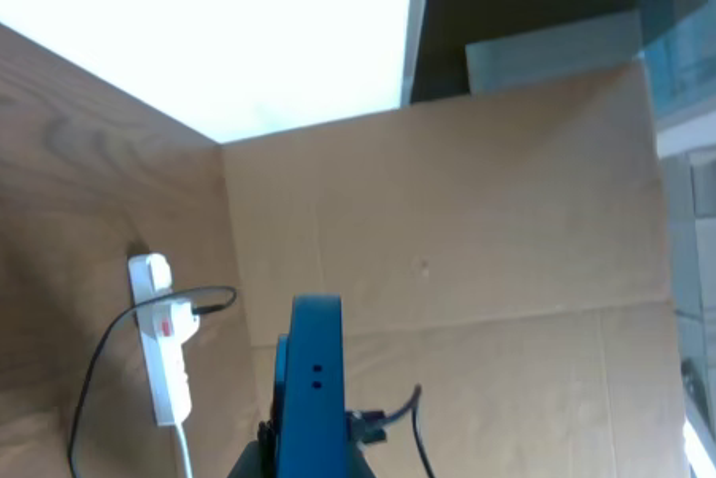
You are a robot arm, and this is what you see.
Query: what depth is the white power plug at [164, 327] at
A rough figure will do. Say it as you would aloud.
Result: fifty-nine centimetres
